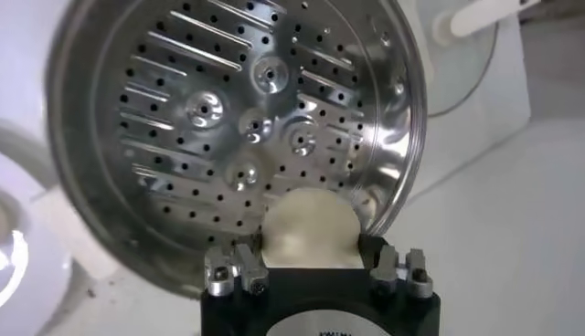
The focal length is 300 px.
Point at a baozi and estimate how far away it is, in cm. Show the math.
Position in the image: (307, 228)
Edges: (261, 228), (360, 228)
Size in pixels = 360 - 261 = 99 px
Physical size ≈ 7.6 cm
Distance from the camera = focal length × physical size / size in pixels = 300 × 7.6 / 99 = 23.0 cm
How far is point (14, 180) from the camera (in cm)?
34.6
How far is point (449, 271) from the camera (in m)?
0.397
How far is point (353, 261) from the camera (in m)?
0.223
